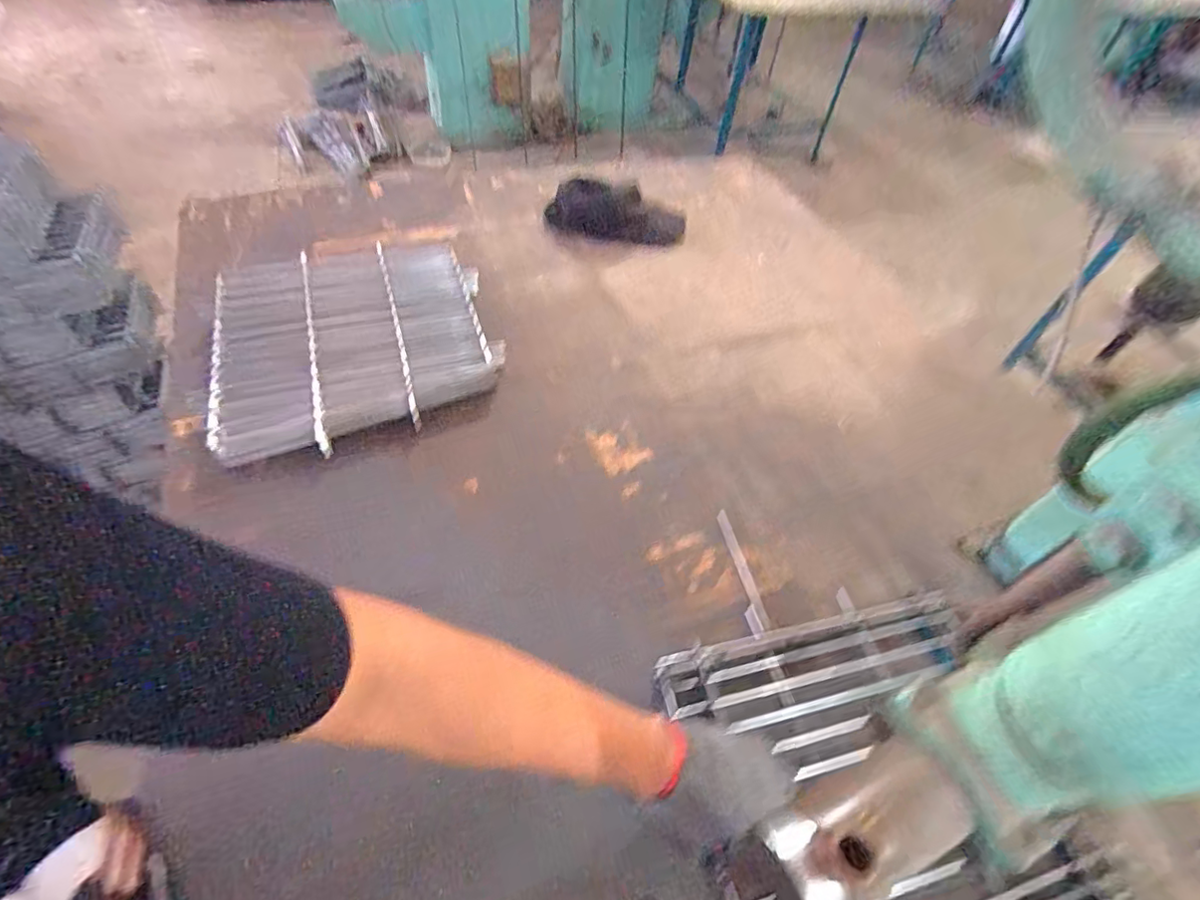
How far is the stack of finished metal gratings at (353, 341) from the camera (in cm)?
83.2
